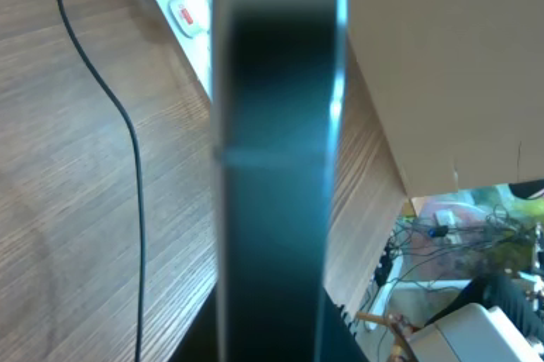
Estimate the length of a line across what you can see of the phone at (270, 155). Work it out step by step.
Physical span: about 1.2 cm
Edges: (220, 155), (333, 157)
Span in the image = sqrt((333 - 220)^2 + (157 - 155)^2) = 113 px
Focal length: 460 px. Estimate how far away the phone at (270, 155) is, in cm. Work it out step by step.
Distance from the camera = focal length * physical span / span in the image = 460 * 1.2 / 113 = 4.9 cm
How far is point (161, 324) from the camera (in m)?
0.44
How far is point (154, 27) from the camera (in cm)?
50.1
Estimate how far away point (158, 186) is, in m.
0.47
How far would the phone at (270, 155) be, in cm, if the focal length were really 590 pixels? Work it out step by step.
Distance from the camera = focal length * physical span / span in the image = 590 * 1.2 / 113 = 6.3 cm
